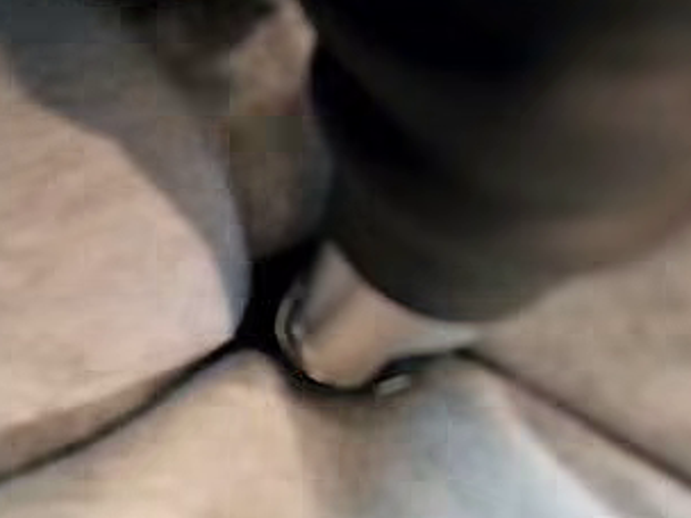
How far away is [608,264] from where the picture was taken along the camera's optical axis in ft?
0.264

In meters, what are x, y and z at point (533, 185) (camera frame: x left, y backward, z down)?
(-0.017, -0.069, -0.007)

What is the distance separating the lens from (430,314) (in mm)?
84

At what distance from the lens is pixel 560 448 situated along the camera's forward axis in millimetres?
96

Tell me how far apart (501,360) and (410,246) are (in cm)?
2.5

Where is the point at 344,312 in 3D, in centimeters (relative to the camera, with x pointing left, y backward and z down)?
(0.0, -8.3, 0.6)

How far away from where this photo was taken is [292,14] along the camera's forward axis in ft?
0.303

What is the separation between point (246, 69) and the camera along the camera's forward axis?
90mm

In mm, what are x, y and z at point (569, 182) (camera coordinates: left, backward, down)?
(-20, -68, -7)

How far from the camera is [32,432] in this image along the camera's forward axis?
0.072m

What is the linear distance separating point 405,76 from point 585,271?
3.1 cm

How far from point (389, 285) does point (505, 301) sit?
0.53 inches

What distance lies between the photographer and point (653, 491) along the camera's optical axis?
0.098m

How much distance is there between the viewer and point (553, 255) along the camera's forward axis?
0.256ft

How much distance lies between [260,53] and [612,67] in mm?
47

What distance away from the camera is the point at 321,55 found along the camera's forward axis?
0.248 feet
